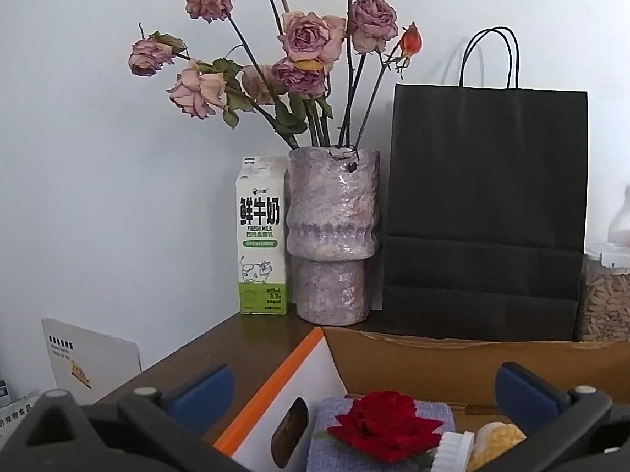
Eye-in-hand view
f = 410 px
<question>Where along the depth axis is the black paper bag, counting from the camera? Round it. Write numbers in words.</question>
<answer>Nineteen inches</answer>
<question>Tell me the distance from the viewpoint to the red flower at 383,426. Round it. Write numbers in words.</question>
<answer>Eight inches</answer>
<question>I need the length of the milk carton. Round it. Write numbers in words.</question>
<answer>Nine inches</answer>
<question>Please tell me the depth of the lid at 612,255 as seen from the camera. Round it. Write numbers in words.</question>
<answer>Eighteen inches</answer>
